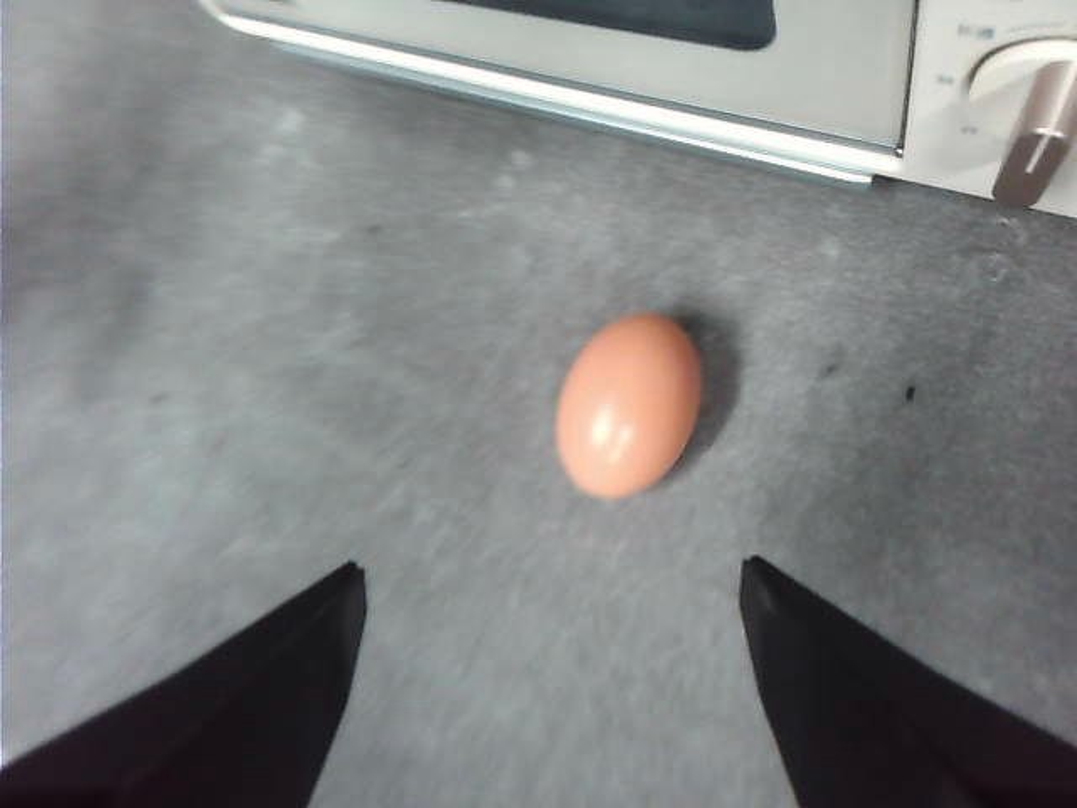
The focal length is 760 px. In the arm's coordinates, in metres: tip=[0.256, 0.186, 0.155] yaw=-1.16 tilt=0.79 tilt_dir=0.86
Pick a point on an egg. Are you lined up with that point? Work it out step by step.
Egg: at (633, 382)
Going straight down, the gripper lands at: (718, 620)
Offset right in the picture ~ -0.013 m
Offset up in the picture ~ 0.067 m
Picture right, in the arm's axes = (cos(yaw), sin(yaw)) = (cos(-1.16), sin(-1.16)) = (0.399, -0.917)
Picture up, in the arm's axes = (-sin(yaw), cos(yaw)) = (0.917, 0.399)
Move = offset right * picture right + offset up * picture up = -0.013 * (0.399, -0.917) + 0.067 * (0.917, 0.399) = (0.056, 0.039) m
New position = tip + move = (0.256, 0.186) + (0.056, 0.039) = (0.312, 0.225) m
Distance to move = sqrt(0.056**2 + 0.039**2) = 0.068 m
Lined up (within 0.02 m)? 0.068 >= 0.02, so no
